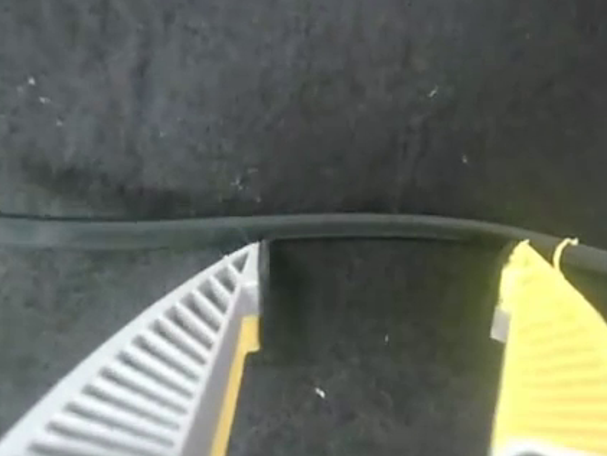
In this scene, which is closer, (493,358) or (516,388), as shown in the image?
(516,388)

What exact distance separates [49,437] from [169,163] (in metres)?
0.051

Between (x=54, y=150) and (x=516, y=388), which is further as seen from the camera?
(x=54, y=150)

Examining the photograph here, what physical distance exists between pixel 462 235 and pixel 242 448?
60mm

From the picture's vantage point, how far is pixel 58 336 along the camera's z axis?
12.7cm

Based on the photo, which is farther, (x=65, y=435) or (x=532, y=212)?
(x=532, y=212)

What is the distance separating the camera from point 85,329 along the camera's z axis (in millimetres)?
127

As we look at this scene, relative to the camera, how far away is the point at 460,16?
0.361 feet

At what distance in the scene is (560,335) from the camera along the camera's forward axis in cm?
9.7

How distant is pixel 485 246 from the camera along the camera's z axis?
0.401 ft

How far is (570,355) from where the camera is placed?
94mm

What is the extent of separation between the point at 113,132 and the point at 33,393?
2.11 inches

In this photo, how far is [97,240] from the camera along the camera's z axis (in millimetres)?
115

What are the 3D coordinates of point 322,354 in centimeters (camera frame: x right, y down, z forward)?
(0.4, 2.4, 12.9)

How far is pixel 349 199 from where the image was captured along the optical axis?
11.9 cm

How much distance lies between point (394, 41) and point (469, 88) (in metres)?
0.016

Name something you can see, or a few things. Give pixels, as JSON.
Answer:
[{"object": "black cord", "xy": [173, 230]}]

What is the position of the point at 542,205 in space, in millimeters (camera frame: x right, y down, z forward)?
(45, -4, 121)
